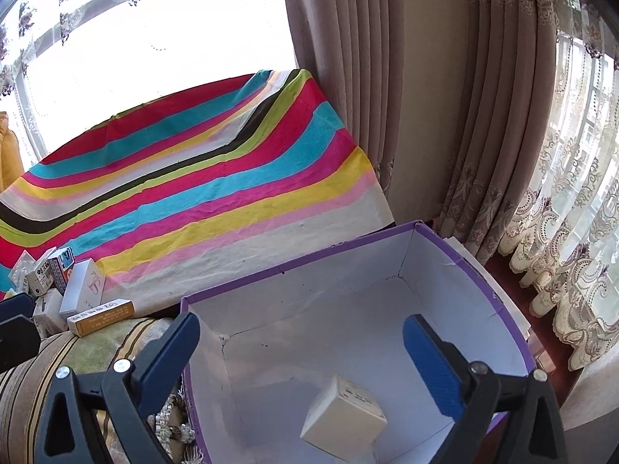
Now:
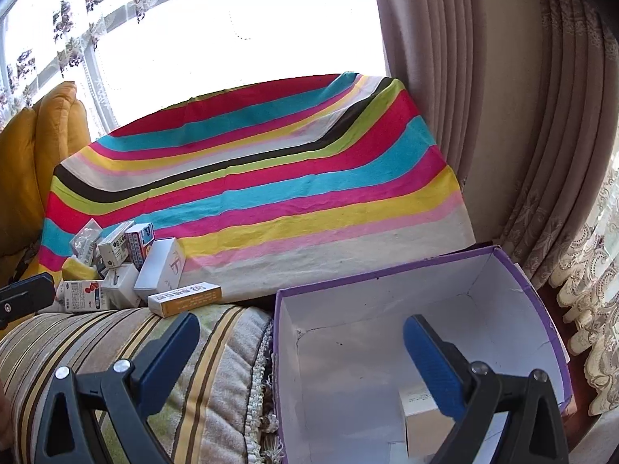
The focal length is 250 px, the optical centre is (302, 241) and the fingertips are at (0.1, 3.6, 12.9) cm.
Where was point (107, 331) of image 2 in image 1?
[37, 357]
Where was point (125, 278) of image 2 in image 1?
[50, 304]
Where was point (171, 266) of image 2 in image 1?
[89, 287]
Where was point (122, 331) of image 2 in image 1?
[47, 354]
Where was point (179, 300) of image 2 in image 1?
[91, 318]
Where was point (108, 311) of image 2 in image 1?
[44, 338]
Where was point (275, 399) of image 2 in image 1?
[188, 409]
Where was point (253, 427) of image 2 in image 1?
[163, 437]
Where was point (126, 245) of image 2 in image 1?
[50, 271]
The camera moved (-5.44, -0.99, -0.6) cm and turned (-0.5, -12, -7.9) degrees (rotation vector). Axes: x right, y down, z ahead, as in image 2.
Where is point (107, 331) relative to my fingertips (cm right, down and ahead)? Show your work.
Same point in image 1: (37, 357)
Lens distortion: too large to triangulate
Estimated depth ≈ 16.5 cm
Right of the camera ≈ -17.9 cm
Down from the camera ≈ 8.3 cm
Offset = (right, down, depth) - fingertips = (-17.9, 8.3, 16.5) - (0.1, 3.6, 12.9) = (-18.0, 4.7, 3.6) cm
If I closed now, would that point be between the fingertips? no
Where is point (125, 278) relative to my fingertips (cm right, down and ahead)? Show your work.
Same point in image 1: (50, 304)
Lens distortion: too large to triangulate
Estimated depth ≈ 23.5 cm
Right of the camera ≈ -20.5 cm
Down from the camera ≈ 4.3 cm
Offset = (right, down, depth) - fingertips = (-20.5, 4.3, 23.5) - (0.1, 3.6, 12.9) = (-20.6, 0.7, 10.6) cm
If I closed now, would that point be between the fingertips? no
